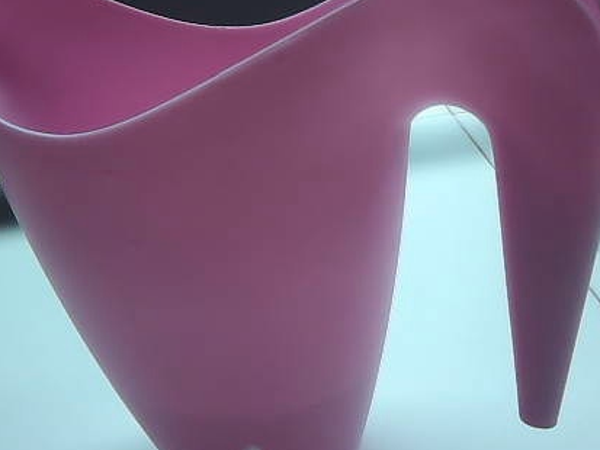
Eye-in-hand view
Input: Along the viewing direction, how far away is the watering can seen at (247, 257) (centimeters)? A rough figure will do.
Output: I'd say 19 centimeters.
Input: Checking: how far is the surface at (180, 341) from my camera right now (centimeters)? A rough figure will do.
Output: The surface at (180, 341) sits about 20 centimeters away.
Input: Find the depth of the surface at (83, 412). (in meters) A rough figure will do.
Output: Its depth is about 0.36 meters.
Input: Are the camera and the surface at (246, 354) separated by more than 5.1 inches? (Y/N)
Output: Y
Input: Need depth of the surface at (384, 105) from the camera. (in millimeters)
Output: Estimated at 169 millimeters.
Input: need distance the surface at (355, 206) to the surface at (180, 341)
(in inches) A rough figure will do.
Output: About 3 inches.
